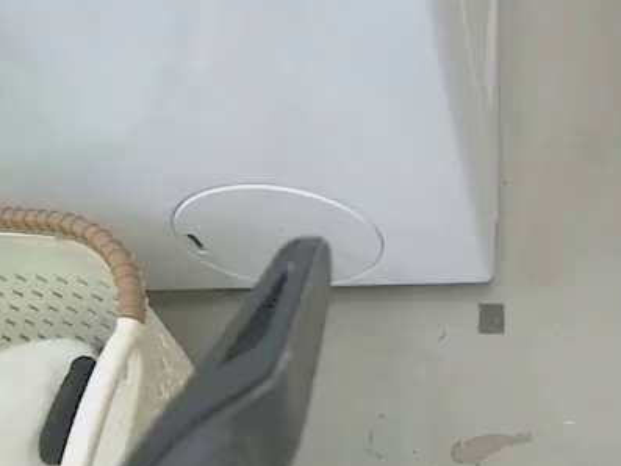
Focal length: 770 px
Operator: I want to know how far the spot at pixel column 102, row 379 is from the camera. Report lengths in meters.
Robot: The depth is 0.331 m.
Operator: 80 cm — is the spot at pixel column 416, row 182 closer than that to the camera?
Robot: Yes.
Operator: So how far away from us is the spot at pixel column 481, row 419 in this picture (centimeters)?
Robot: That's 44.4 cm.
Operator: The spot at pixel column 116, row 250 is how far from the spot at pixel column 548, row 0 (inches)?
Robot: Around 16.1 in, point to point.
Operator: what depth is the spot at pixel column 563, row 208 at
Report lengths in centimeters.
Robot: It's about 49.7 cm away.
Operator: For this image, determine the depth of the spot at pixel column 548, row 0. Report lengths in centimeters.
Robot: Close to 59.8 cm.
